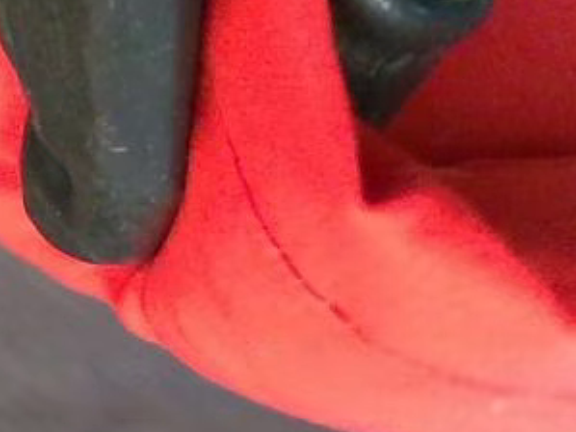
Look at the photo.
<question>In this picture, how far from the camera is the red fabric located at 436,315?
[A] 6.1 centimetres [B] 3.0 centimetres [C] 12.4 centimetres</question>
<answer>A</answer>
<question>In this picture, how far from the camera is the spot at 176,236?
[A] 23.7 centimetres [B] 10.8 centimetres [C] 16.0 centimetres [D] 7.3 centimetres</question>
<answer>D</answer>
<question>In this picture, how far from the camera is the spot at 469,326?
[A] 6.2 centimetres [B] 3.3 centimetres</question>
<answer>A</answer>
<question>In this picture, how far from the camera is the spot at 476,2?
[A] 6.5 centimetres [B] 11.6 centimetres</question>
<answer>A</answer>
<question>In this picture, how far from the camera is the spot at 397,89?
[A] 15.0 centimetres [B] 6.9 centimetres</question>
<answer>B</answer>
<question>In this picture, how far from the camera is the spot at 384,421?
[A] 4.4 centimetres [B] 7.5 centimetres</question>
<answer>B</answer>
